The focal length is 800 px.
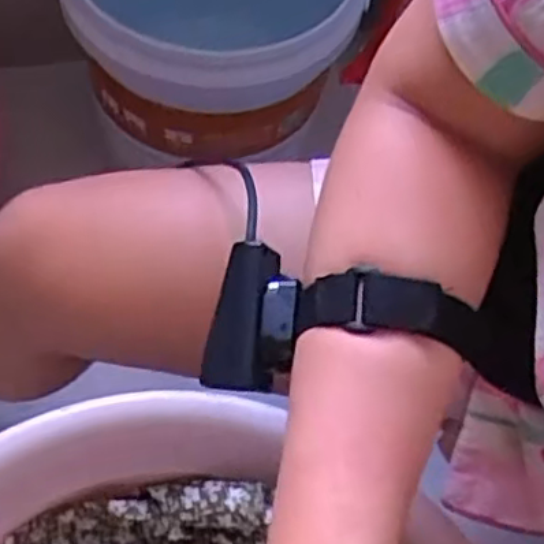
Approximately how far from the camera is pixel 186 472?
510 mm

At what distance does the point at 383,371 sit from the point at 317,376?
0.03 meters

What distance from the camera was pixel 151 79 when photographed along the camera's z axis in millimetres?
728

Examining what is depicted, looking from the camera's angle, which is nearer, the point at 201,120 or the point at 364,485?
the point at 364,485

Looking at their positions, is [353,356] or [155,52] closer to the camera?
[353,356]

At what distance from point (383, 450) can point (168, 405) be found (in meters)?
0.20

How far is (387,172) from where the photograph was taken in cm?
35.6

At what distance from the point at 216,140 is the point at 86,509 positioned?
42.7 cm

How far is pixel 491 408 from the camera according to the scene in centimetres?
49.6

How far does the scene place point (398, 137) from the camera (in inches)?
13.93

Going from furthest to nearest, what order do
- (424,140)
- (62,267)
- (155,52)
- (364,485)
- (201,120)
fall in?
(201,120) > (155,52) > (62,267) > (424,140) > (364,485)

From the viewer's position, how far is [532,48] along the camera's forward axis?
29.3cm

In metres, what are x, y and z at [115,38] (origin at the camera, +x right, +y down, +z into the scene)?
(-0.143, -0.213, 0.709)

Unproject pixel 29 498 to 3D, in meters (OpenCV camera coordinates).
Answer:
(-0.145, 0.134, 0.482)

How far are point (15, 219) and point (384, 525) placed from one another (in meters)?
0.32

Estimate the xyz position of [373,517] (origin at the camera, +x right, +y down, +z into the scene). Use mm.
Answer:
(38, 91, 308)

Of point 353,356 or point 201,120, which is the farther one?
point 201,120

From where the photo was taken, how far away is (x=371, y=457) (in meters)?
0.32

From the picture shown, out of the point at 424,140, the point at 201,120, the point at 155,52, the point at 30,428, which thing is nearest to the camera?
the point at 424,140

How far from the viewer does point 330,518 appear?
31.0 centimetres

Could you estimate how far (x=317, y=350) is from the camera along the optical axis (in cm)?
34.3

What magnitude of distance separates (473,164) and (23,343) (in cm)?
35.7

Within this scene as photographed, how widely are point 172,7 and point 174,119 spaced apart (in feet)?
0.74
